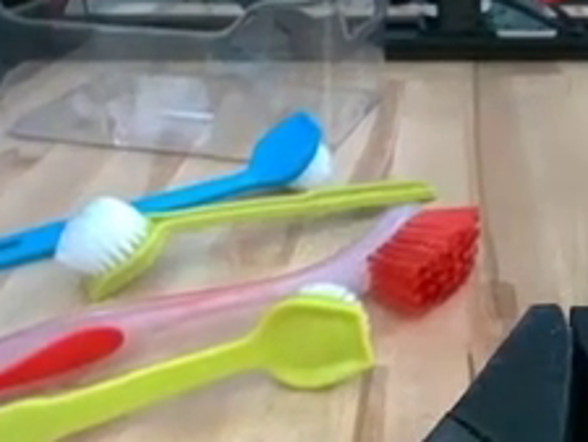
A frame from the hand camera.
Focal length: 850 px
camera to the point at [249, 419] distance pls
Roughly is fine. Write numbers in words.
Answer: thirteen inches
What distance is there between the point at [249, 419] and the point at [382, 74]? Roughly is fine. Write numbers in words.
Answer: fourteen inches
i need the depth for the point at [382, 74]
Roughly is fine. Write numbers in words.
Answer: twenty-five inches
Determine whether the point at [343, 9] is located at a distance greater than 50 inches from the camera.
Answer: no
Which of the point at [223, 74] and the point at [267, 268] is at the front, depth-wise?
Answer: the point at [267, 268]
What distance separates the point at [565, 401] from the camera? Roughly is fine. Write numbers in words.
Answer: three inches
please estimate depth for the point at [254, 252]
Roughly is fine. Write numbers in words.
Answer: eighteen inches
